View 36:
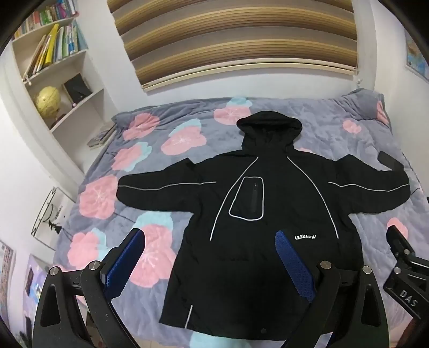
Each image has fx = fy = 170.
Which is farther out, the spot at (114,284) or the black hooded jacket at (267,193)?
The black hooded jacket at (267,193) is more distant.

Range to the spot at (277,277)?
Its depth is about 331 mm.

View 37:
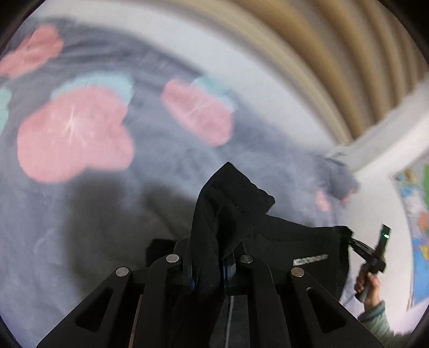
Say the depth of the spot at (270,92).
It's about 479 mm away.

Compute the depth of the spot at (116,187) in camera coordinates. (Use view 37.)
About 196 mm.

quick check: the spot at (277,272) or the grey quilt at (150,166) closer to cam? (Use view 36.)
The spot at (277,272) is in front.

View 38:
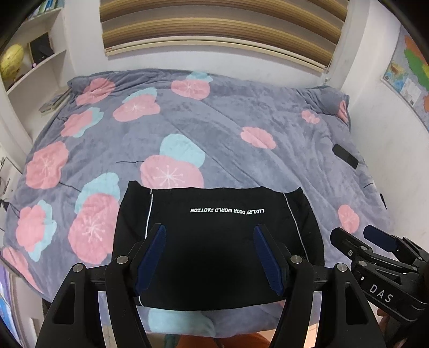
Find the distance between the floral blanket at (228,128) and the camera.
627 mm, roughly.

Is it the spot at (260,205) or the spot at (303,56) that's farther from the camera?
The spot at (303,56) is the more distant one.

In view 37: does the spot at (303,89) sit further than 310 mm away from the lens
Yes

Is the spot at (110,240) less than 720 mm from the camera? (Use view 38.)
Yes

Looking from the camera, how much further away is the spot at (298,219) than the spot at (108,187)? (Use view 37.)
Close to 264 mm.

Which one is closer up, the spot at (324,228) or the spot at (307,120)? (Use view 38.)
The spot at (324,228) is the nearer one.

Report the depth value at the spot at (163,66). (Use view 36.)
The spot at (163,66) sits about 740 mm away.

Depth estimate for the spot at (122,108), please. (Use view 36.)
The camera is 1003 mm from the spot at (122,108).

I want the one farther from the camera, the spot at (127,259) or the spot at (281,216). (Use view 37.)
The spot at (281,216) is the more distant one.

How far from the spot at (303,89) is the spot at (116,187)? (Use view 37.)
I get 619 mm.

